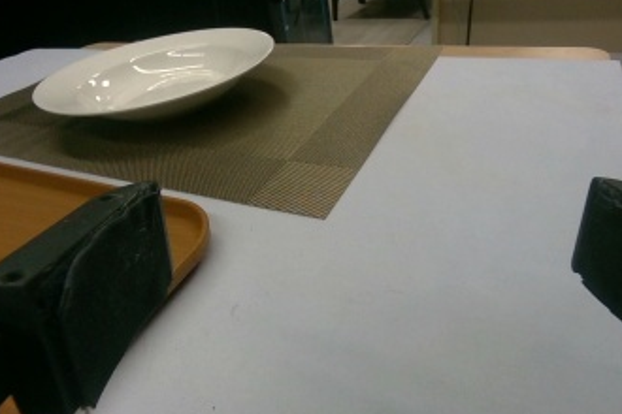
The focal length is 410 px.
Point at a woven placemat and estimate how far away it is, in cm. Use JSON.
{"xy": [321, 117], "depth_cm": 33.0}
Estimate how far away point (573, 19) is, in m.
1.289
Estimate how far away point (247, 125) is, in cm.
33.3
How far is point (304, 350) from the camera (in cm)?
16.0
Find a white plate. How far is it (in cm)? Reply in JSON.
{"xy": [153, 68], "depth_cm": 43.5}
